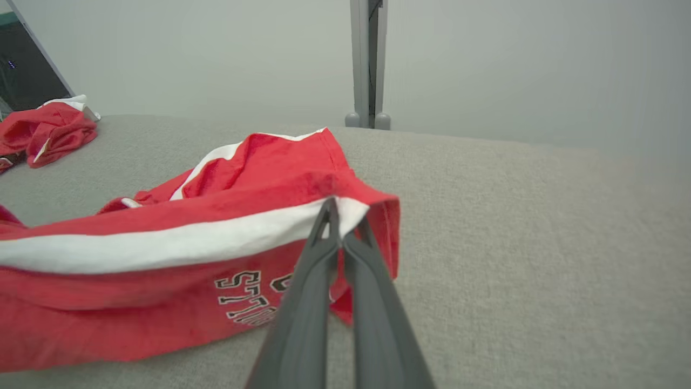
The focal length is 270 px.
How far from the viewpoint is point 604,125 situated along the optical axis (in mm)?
538

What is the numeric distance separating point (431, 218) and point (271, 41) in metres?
0.567

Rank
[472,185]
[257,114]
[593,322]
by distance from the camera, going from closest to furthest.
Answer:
[593,322] → [472,185] → [257,114]

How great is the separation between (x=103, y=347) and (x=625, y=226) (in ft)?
1.299

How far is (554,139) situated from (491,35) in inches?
11.28

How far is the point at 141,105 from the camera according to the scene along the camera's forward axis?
2.707 ft

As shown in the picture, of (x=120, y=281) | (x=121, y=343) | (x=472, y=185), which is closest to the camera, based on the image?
(x=120, y=281)

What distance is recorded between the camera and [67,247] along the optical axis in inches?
4.38

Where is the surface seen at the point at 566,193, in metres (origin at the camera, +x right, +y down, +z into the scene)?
(0.222, 0.002, 0.255)

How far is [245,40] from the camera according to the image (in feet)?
1.992

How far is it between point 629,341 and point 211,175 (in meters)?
0.365

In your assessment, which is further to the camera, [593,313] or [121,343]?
[593,313]

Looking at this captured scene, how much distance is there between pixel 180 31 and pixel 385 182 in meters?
0.683

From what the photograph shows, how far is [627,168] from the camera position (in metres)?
0.284

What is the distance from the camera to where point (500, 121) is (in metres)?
0.597

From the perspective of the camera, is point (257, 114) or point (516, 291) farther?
point (257, 114)

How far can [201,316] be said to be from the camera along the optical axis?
149 mm

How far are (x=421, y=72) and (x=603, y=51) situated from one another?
12.91 inches

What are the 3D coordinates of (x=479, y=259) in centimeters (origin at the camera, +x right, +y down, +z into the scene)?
(10.6, 5.3, 20.4)

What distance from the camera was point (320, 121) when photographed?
27.75 inches

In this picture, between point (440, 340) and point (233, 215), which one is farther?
point (440, 340)

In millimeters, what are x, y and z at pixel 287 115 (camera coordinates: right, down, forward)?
(-153, -207, 719)

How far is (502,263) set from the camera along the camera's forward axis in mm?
200
